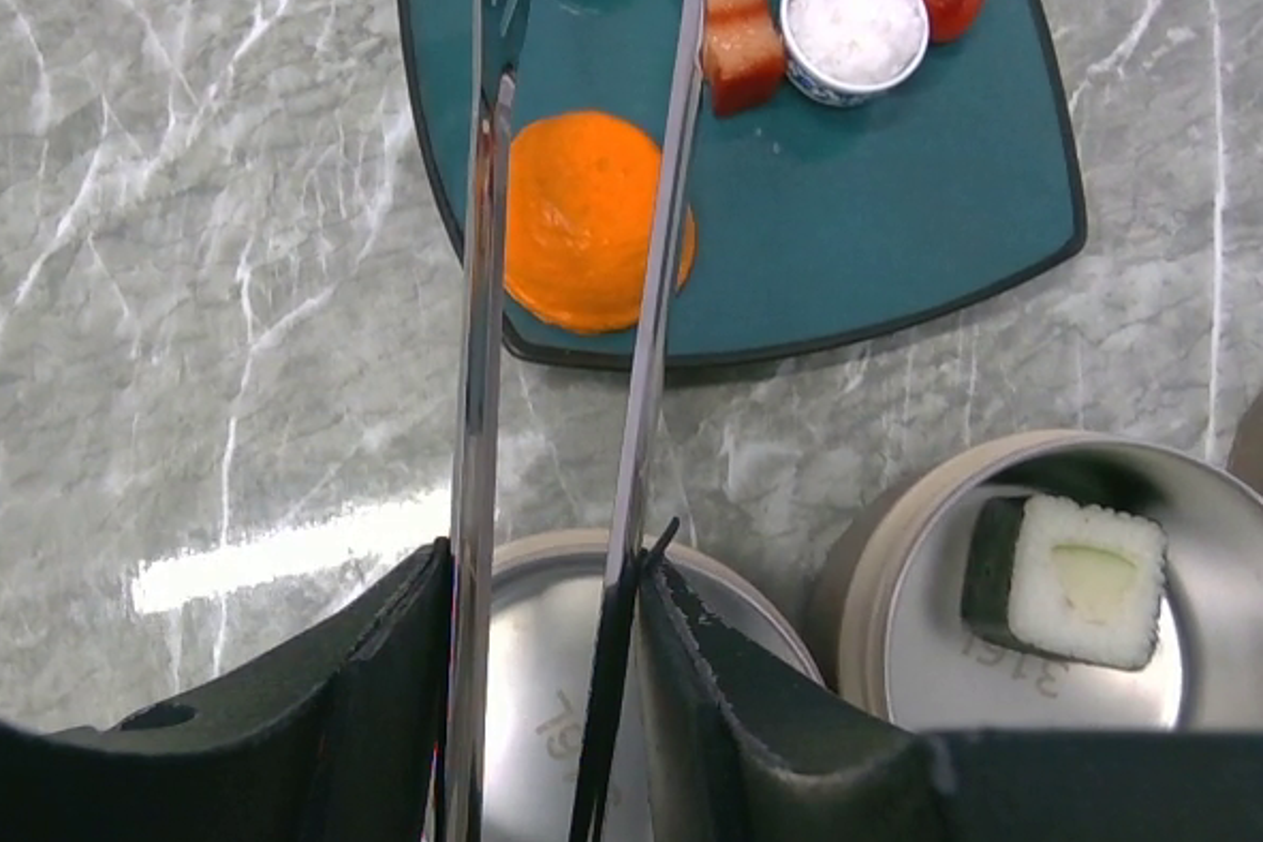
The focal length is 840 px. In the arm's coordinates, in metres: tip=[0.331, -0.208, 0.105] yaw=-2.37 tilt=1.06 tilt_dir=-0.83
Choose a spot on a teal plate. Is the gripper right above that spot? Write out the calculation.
Teal plate: at (851, 225)
Where the gripper would land: (539, 583)
Offset right in the picture ≈ 0.089 m
Offset up in the picture ≈ 0.104 m
Picture right, in the arm's axes = (cos(yaw), sin(yaw)) = (cos(-2.37), sin(-2.37)) = (-0.717, -0.697)
Picture up, in the arm's axes = (-sin(yaw), cos(yaw)) = (0.697, -0.717)
Move = offset right × picture right + offset up × picture up = 0.089 × (-0.717, -0.697) + 0.104 × (0.697, -0.717) = (0.009, -0.137) m
Target = tip + move = (0.331, -0.208) + (0.009, -0.137) = (0.340, -0.345) m
Distance to move = √(0.009² + (-0.137)²) = 0.137 m
Lined up (within 0.02 m)? 0.137 ≥ 0.02, so no
